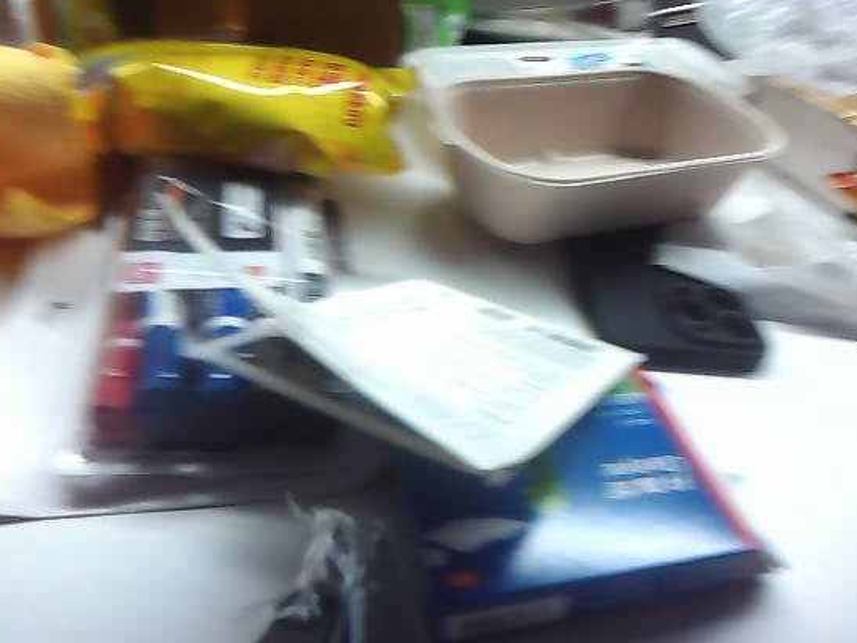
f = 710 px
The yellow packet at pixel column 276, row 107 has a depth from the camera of 32.0 cm.
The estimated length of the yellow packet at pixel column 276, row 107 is 13.7 cm.
